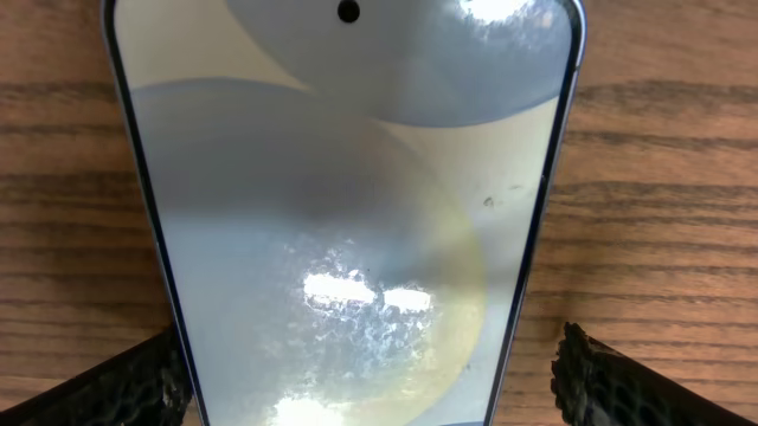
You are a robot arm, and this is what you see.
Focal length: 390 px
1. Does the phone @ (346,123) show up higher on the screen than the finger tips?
yes
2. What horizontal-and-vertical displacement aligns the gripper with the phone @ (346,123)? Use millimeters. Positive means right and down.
(-5, -57)
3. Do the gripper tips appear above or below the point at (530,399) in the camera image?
above
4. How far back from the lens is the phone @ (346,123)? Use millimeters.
66
